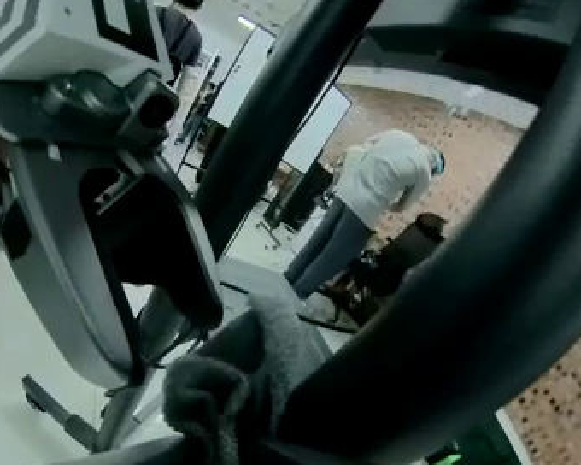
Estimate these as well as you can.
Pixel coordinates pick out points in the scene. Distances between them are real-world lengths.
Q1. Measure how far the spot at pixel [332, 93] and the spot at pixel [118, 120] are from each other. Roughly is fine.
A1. 296 centimeters

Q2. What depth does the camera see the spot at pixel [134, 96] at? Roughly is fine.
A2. 11 centimeters

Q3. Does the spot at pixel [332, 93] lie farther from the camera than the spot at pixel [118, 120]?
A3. yes

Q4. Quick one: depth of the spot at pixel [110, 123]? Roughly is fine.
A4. 11 centimeters

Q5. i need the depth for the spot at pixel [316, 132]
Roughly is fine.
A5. 284 centimeters

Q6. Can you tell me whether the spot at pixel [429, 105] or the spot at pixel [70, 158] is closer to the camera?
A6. the spot at pixel [70, 158]

